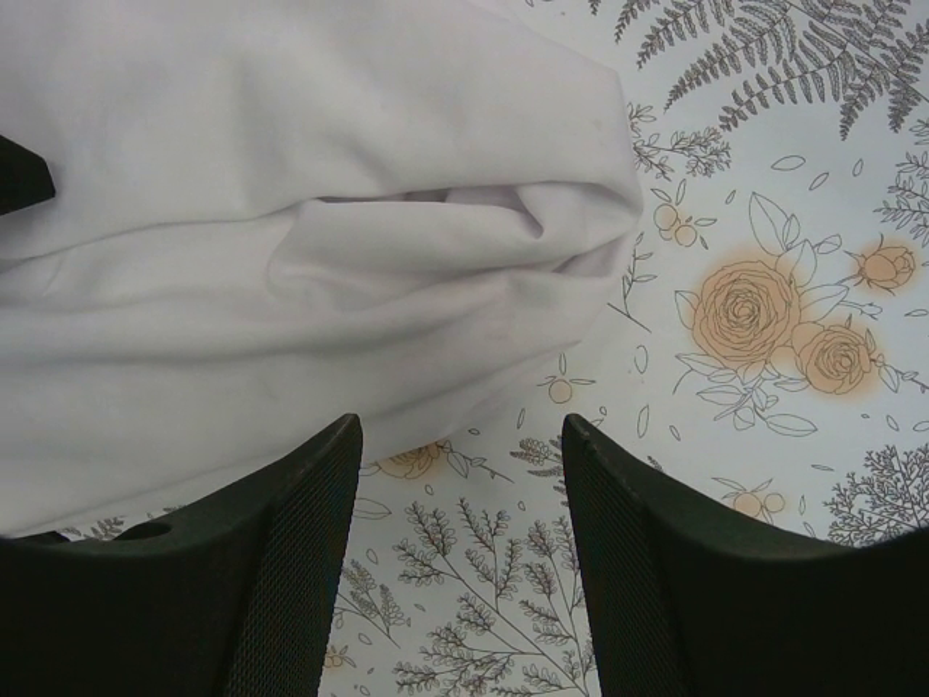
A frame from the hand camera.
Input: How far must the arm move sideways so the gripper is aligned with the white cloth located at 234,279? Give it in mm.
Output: It comes to 76 millimetres to the left.
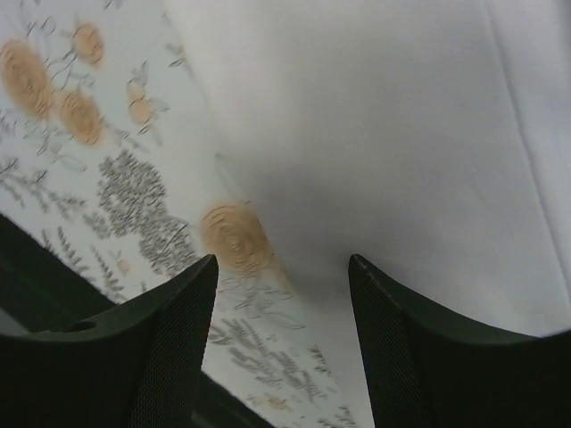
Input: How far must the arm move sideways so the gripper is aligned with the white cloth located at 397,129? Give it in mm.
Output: It comes to 41 millimetres to the right.
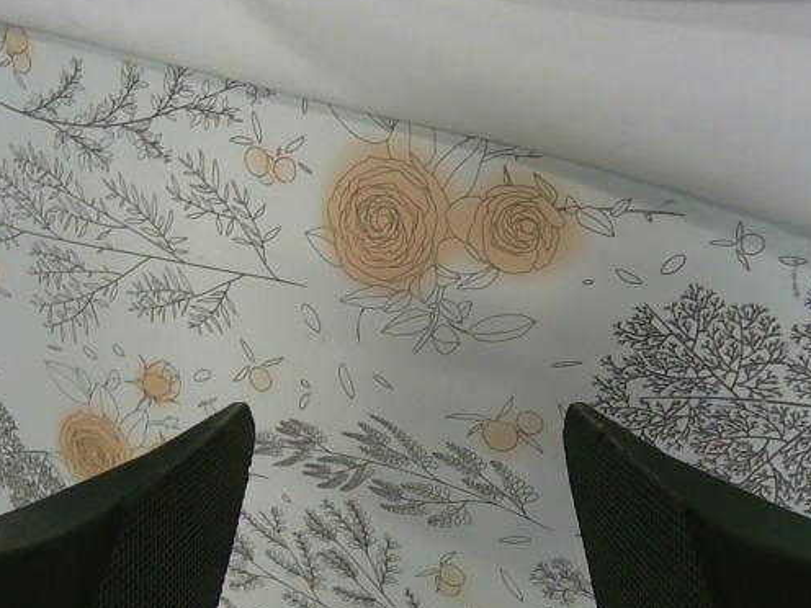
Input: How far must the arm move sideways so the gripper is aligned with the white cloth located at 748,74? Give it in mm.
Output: It comes to 84 millimetres to the right.
